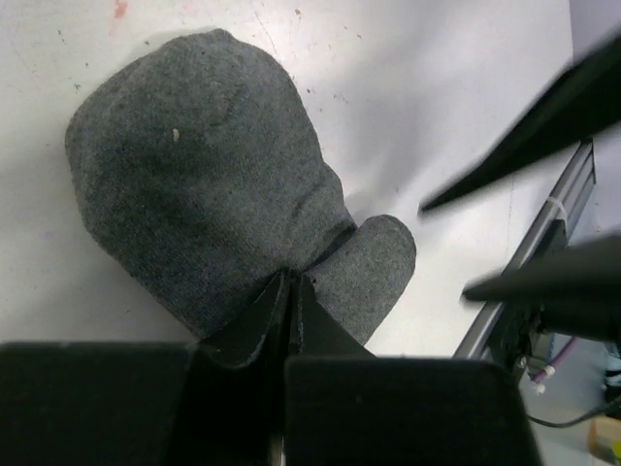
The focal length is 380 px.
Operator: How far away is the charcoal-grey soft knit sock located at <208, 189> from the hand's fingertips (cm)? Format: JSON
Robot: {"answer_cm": 4.9}
